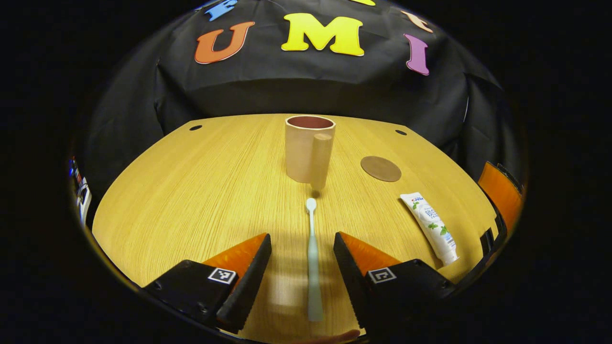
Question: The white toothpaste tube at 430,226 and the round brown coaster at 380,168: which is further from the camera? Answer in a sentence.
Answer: The round brown coaster lies farther out.

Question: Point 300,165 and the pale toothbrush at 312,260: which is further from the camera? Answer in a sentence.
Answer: Point 300,165 lies farther out.

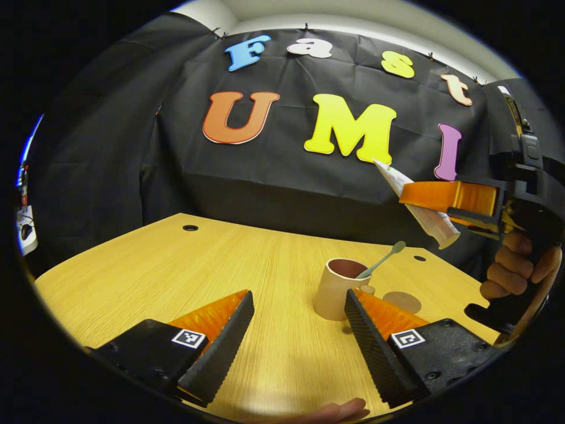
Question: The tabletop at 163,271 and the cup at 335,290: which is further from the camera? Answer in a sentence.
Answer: The tabletop lies farther out.

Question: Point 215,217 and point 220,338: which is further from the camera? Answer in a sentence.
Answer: Point 215,217 lies farther out.

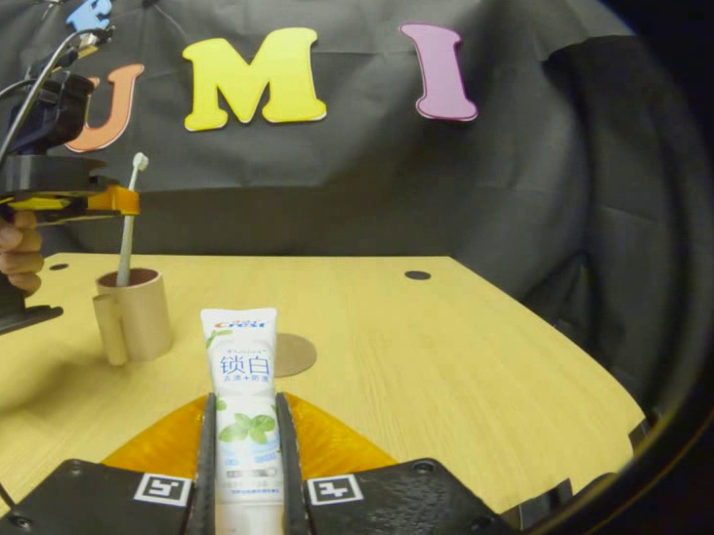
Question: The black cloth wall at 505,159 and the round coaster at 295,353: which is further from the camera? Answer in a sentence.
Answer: The black cloth wall lies farther out.

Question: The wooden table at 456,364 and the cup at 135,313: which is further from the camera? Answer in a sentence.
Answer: The wooden table lies farther out.

